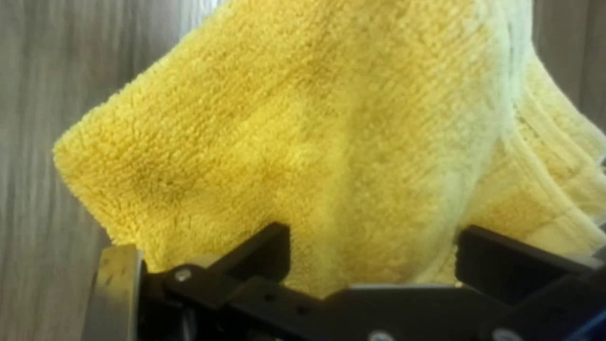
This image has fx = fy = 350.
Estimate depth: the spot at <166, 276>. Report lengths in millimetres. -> 97mm
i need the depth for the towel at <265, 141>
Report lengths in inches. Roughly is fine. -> 5in
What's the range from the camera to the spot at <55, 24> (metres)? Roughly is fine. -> 0.14m
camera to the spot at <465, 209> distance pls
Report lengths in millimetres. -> 133mm
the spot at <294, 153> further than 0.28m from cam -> no
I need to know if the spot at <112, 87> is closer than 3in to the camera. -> no
